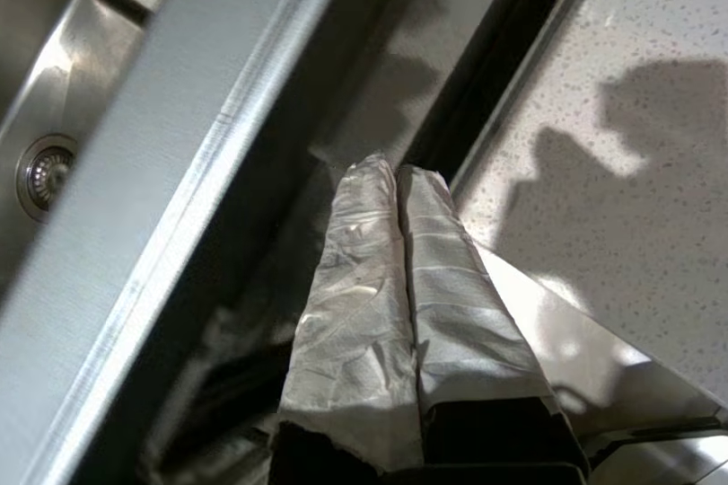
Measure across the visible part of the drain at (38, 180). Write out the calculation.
Real size ≈ 10.7 cm
Endpoints: (26, 212), (56, 135)
Size in the image = √((56 − 26)² + (212 − 135)²) = 83 px
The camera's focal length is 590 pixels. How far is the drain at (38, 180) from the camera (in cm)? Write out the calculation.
Depth = focal length × real size / size in the image = 590 × 10.7 / 83 = 76.1 cm
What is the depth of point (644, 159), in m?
0.353
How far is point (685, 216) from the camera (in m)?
0.344
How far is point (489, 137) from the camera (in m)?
0.381
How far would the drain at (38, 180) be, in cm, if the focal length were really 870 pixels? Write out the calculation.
Depth = focal length × real size / size in the image = 870 × 10.7 / 83 = 112.2 cm
